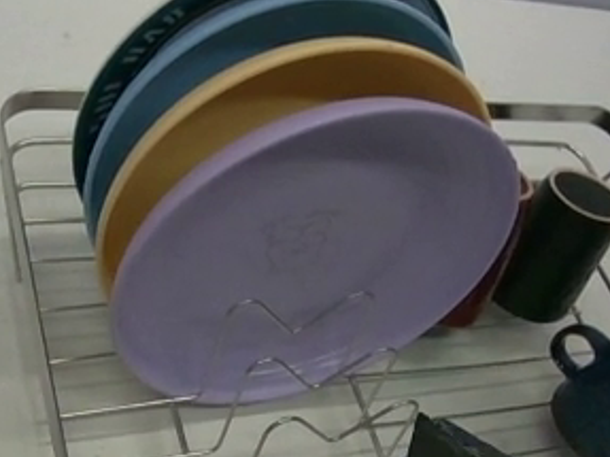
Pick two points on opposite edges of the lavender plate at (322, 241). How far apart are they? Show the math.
Physical size ≈ 18.6 cm
Edges: (114, 333), (510, 157)
Size in the image = sqrt((510 - 114)^2 + (333 - 157)^2) = 433 px
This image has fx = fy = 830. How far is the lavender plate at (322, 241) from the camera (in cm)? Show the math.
Depth = focal length * physical size / size in the image = 830 * 18.6 / 433 = 35.7 cm
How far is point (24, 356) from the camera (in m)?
0.442
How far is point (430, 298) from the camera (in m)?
0.432
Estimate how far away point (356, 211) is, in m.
0.383
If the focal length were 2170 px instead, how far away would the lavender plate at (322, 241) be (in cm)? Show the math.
Depth = focal length * physical size / size in the image = 2170 * 18.6 / 433 = 93.2 cm
